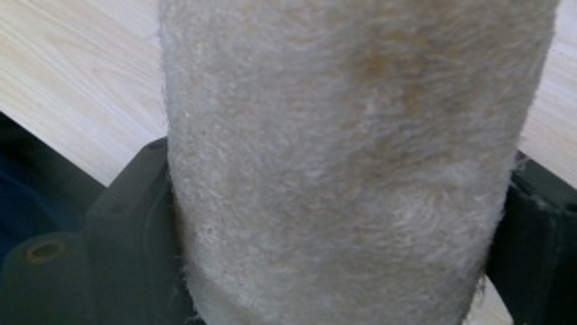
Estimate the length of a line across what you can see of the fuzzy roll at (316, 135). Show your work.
True span: about 5.4 cm
Opposite edges: (168, 135), (518, 135)
Apparent span = 518 - 168 = 350 px
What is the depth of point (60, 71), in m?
0.300
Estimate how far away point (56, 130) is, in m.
0.309
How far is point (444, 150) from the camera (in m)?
0.058
